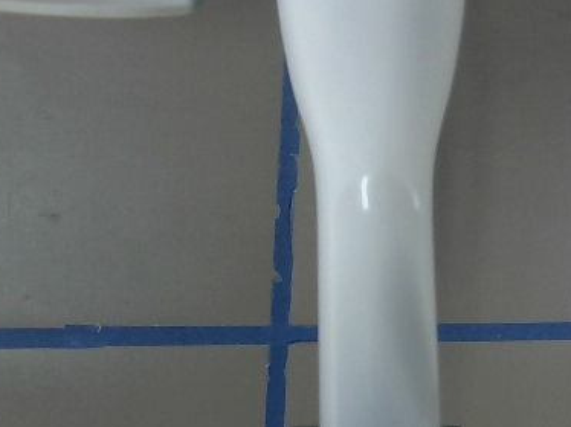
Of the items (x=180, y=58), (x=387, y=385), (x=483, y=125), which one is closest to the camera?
(x=387, y=385)

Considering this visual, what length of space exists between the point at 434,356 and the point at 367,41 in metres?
0.061

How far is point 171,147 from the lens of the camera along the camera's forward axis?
13.28 inches

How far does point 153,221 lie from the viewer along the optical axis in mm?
342

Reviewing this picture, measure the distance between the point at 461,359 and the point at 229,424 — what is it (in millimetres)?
127

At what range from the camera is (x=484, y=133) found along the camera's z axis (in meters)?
0.358

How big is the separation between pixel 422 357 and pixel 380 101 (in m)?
0.048

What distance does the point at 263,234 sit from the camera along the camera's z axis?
35.0 cm

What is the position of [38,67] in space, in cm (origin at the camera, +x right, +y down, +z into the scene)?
(-11.0, -6.6, 32.4)

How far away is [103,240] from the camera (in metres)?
0.340

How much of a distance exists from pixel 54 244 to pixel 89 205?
0.081 ft

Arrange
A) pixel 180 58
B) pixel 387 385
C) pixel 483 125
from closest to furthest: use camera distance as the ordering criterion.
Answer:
pixel 387 385 < pixel 180 58 < pixel 483 125

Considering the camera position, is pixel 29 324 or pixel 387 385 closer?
pixel 387 385

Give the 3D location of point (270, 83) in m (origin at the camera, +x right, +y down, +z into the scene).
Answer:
(-0.007, -0.063, 0.339)

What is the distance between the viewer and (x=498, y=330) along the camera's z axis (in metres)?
0.375

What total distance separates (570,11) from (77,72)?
24.5 cm

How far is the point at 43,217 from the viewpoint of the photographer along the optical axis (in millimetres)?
335

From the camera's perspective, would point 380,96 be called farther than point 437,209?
No

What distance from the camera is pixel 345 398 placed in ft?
0.429

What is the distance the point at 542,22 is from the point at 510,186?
8.6 centimetres

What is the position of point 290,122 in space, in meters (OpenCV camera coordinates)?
(0.003, -0.044, 0.344)

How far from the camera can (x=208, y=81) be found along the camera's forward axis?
13.18 inches
